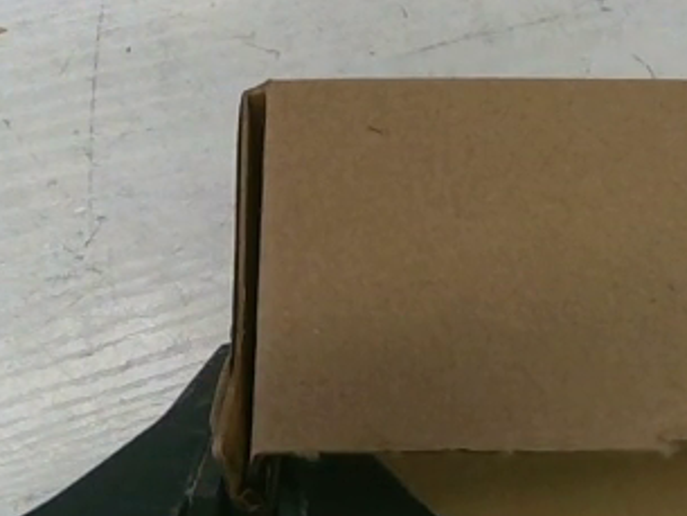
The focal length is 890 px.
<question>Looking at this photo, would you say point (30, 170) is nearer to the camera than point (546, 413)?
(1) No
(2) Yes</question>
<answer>(1)</answer>
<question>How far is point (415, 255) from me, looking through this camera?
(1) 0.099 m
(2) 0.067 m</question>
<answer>(1)</answer>
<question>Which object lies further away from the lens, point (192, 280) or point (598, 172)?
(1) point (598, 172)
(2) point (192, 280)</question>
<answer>(2)</answer>
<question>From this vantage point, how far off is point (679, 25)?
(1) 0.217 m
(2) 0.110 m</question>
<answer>(1)</answer>
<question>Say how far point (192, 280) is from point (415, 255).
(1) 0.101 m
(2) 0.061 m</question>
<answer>(1)</answer>
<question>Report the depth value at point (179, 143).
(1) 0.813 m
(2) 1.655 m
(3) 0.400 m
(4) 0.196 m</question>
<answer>(4)</answer>
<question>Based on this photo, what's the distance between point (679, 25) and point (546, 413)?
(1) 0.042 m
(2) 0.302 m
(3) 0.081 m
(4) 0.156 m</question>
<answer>(4)</answer>
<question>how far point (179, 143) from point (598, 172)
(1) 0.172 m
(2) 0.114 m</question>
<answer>(2)</answer>
